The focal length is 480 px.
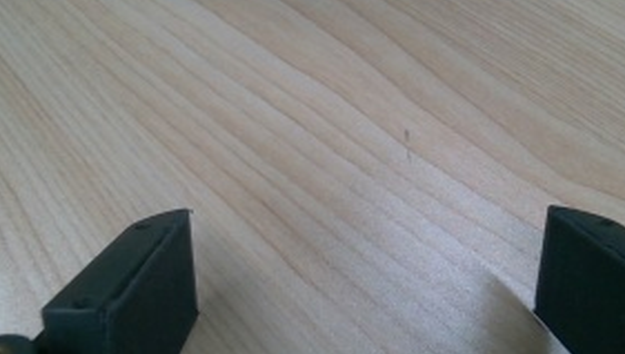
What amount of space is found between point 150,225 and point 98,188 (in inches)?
1.72

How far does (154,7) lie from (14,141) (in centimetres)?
6.0

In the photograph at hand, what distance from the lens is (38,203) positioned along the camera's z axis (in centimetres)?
11.6

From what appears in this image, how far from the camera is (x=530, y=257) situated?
11.1 cm

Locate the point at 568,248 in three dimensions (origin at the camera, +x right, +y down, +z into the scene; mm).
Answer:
(43, 12, 80)

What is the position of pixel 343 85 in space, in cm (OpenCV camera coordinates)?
(0.9, -2.6, 13.9)

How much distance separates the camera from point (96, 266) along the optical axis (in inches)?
2.73

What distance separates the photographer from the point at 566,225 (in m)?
0.081

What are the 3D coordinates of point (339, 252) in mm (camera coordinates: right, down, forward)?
(6, 17, 110)

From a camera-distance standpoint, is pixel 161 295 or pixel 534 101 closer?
pixel 161 295

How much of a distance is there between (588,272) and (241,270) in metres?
0.068

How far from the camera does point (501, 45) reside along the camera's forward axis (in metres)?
0.150

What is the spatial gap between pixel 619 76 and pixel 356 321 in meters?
0.111

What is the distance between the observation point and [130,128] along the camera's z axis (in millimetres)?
129

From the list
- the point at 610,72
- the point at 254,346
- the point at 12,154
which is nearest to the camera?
the point at 254,346

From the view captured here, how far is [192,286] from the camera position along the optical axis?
0.302 ft

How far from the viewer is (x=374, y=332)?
0.100m

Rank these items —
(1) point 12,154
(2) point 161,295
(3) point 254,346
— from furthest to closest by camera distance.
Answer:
(1) point 12,154
(3) point 254,346
(2) point 161,295

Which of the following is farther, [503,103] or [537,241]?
[503,103]

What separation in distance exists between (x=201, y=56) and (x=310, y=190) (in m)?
0.056

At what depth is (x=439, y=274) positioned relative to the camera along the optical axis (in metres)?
0.108

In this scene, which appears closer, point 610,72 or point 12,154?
point 12,154
